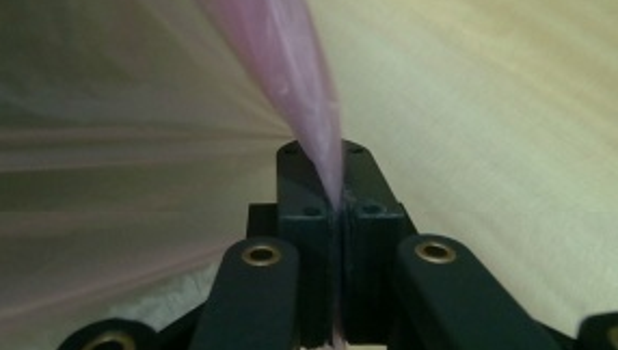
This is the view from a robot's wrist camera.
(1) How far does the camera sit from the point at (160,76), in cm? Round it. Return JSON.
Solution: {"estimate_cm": 25}
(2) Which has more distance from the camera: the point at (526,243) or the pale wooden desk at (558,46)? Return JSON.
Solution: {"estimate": "pale wooden desk at (558,46)"}
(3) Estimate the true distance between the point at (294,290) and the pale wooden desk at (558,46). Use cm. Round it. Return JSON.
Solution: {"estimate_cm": 22}
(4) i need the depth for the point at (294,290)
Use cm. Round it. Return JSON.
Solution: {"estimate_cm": 6}
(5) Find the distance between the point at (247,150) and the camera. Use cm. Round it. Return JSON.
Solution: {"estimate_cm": 23}
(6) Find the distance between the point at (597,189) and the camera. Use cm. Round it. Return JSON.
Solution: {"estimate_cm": 20}
